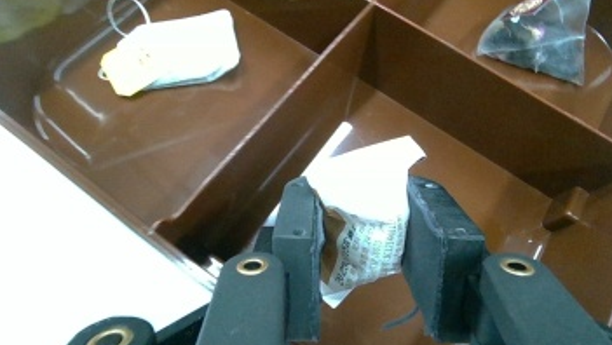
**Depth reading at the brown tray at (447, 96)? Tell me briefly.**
Looks like 17.0 centimeters.

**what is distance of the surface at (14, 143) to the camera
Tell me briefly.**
It's roughly 18.3 centimeters from the lens.

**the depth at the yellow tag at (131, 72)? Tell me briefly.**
19.0 centimeters, roughly.

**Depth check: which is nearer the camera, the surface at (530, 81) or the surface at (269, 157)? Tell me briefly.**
The surface at (269, 157).

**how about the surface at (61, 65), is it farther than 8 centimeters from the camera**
yes

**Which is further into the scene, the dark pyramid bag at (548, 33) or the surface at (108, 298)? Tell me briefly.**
Looks like the dark pyramid bag at (548, 33).

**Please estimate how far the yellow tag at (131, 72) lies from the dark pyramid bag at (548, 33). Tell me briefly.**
I'd say 21.1 centimeters.

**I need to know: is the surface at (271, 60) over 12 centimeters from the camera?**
yes

